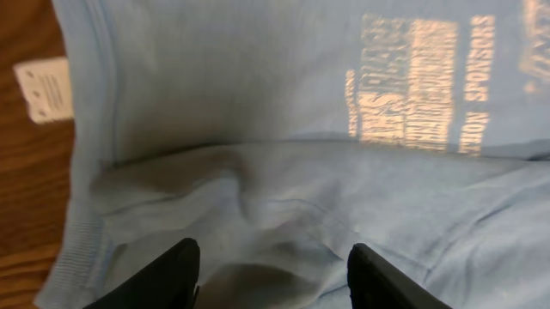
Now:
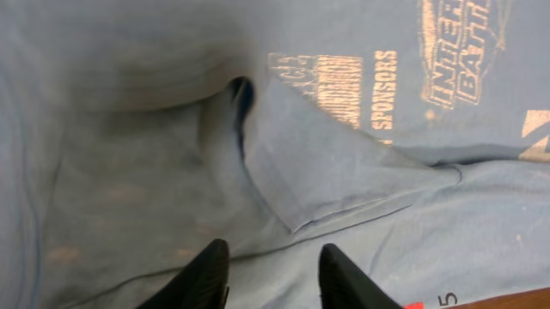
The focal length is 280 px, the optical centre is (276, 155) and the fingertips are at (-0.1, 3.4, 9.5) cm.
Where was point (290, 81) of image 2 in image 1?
[384, 45]
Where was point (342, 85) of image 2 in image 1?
[435, 51]
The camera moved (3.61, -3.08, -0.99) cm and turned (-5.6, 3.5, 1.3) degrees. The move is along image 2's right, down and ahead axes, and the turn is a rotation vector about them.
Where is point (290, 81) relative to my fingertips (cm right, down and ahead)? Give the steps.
Match in image 1: (384, 45)
Lens distortion: small
Corrected for the turn = (384, 45) rotated by (5.6, -3.5, -1.3) degrees = (366, 13)
Disparity in x = 366 − 290 = 76 px
Pixels from centre = 366 − 276 = 90 px
Depth = (focal length × move right − pixels from centre × move ahead) / disparity = (280 × 3.61 − 90 × (-0.99)) / 76 = (1010.8 − (-89.1)) / 76 = 1099.9 / 76 = 14.5 cm
Right of the camera = (x − centre x) × depth / focal length = (290 − 276) × 14.5 / 280 = 0.7 cm
Down from the camera = (y − centre y) × depth / focal length = (81 − 155) × 14.5 / 280 = -3.8 cm
Offset = (right, down, depth) − fingertips = (0.7, -3.8, 14.5) − (-0.1, 3.4, 9.5) = (0.8, -7.2, 5.0) cm
If I closed now, would that point be between the fingertips? no
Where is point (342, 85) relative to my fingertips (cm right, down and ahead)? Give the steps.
Match in image 1: (435, 51)
Lens distortion: small
Corrected for the turn = (435, 51) rotated by (5.6, -3.5, -1.3) degrees = (417, 19)
Disparity in x = 417 − 342 = 75 px
Pixels from centre = 417 − 276 = 141 px
Depth = (focal length × move right − pixels from centre × move ahead) / disparity = (280 × 3.61 − 141 × (-0.99)) / 75 = (1010.8 − (-139.59)) / 75 = 1150.39 / 75 = 15.3 cm
Right of the camera = (x − centre x) × depth / focal length = (342 − 276) × 15.3 / 280 = 3.6 cm
Down from the camera = (y − centre y) × depth / focal length = (85 − 155) × 15.3 / 280 = -3.8 cm
Offset = (right, down, depth) − fingertips = (3.6, -3.8, 15.3) − (-0.1, 3.4, 9.5) = (3.7, -7.2, 5.8) cm
If I closed now, would that point be between the fingertips? no
